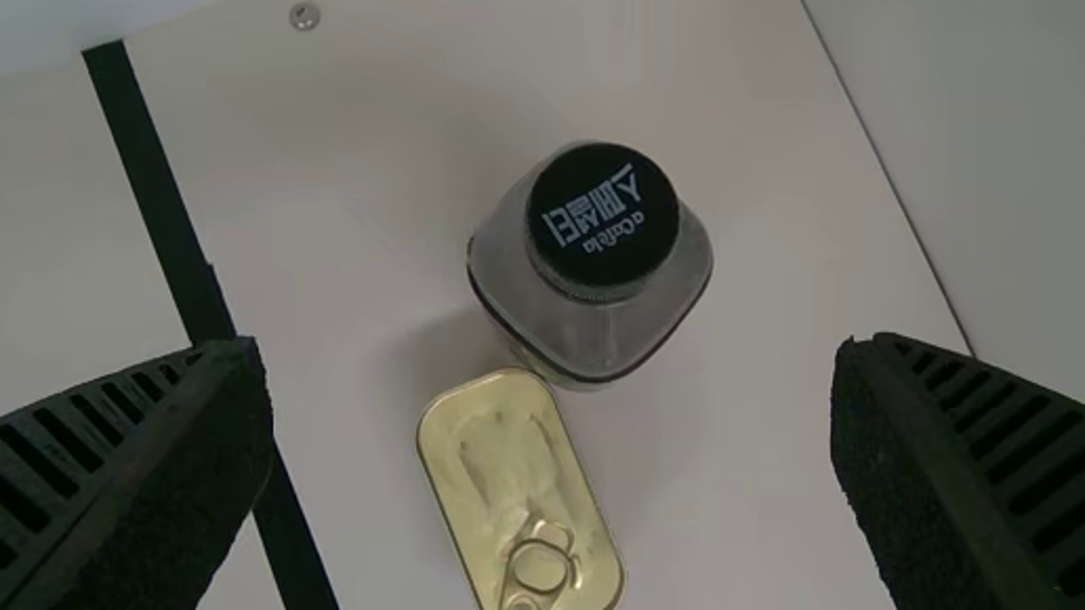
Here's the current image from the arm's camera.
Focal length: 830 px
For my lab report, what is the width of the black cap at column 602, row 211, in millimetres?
38 mm
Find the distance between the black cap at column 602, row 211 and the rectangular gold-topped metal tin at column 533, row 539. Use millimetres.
151 mm
